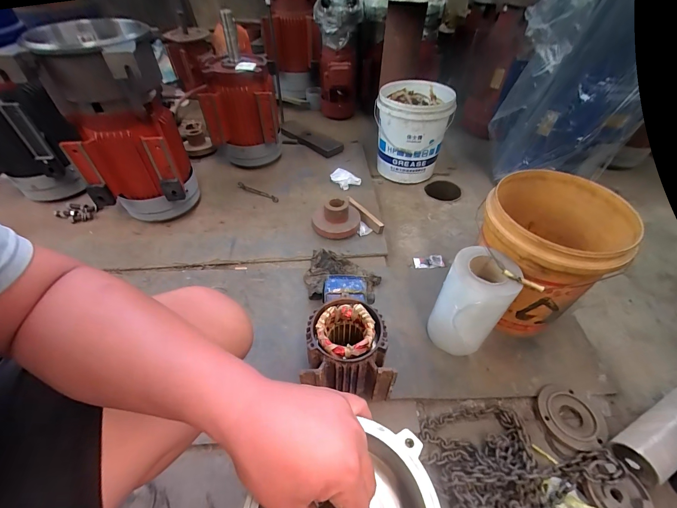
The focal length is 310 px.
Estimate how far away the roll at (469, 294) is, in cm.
72.6
